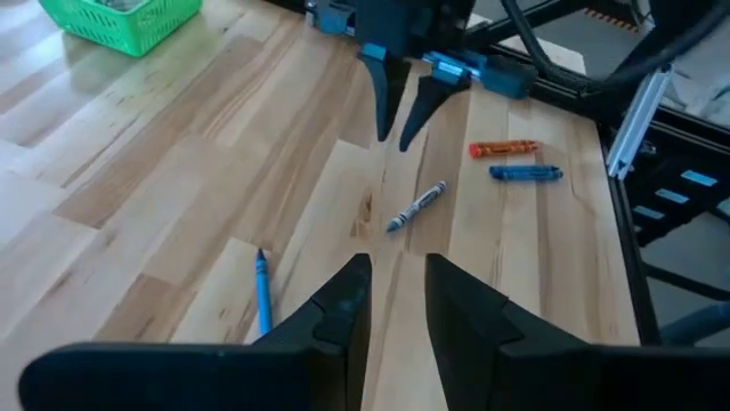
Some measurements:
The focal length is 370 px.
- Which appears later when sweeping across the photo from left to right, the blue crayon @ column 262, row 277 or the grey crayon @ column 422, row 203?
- The grey crayon
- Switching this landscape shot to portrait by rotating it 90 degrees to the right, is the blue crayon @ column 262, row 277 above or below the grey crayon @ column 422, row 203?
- Above
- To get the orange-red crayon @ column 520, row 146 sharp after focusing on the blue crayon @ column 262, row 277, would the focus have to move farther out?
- Yes
